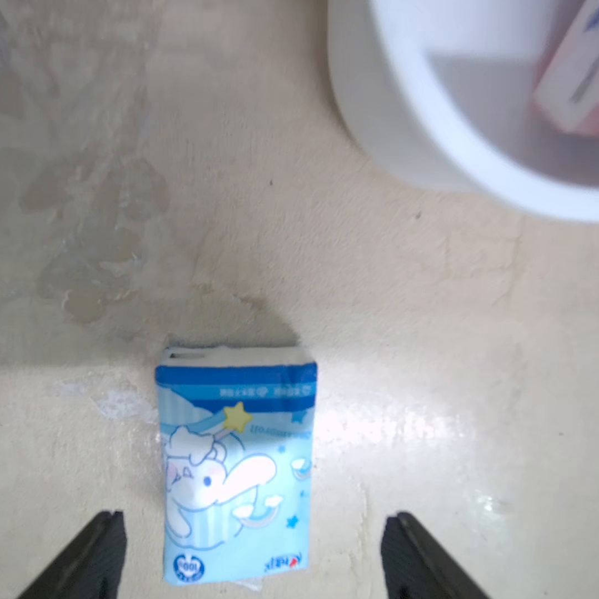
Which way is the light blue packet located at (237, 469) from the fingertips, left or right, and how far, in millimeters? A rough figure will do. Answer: left 6
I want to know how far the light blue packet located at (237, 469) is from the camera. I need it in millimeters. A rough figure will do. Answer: 115
